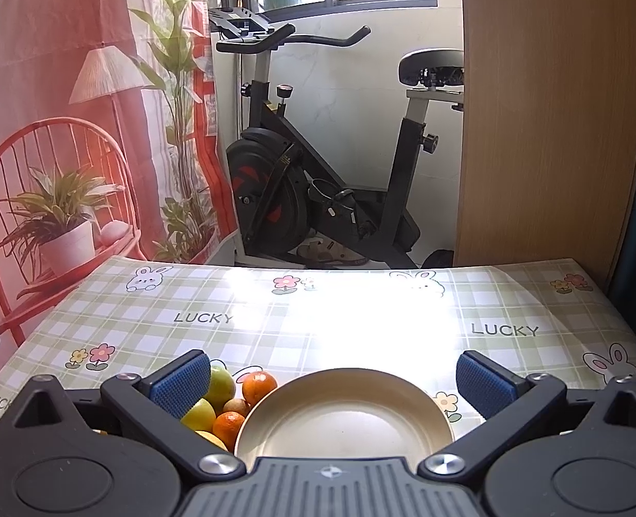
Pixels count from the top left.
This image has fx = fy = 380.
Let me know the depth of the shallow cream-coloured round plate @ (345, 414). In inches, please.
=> The camera is 14.3 in from the shallow cream-coloured round plate @ (345, 414).
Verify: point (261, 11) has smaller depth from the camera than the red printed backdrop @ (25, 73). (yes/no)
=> no
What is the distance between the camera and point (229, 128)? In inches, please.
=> I'd estimate 57.6 in.
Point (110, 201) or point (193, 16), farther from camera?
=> Point (193, 16) is the farther one.
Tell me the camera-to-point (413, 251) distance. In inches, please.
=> It's 53.3 in away.
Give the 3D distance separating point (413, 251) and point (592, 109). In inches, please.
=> Close to 37.0 in.
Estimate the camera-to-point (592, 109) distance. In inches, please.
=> Estimated at 17.3 in.
